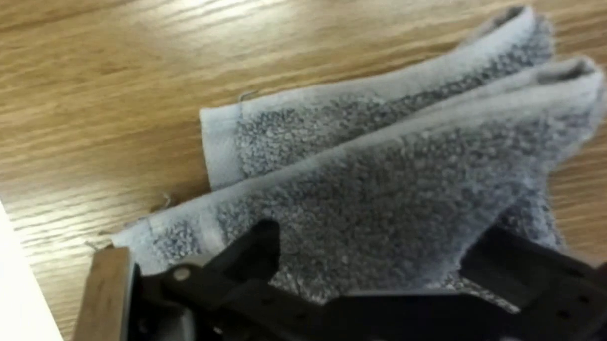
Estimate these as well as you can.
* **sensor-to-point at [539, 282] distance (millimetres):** 94
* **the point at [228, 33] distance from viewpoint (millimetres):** 145
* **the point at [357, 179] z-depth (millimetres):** 150
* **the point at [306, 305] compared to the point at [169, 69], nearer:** point at [306, 305]
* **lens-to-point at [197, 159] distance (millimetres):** 158
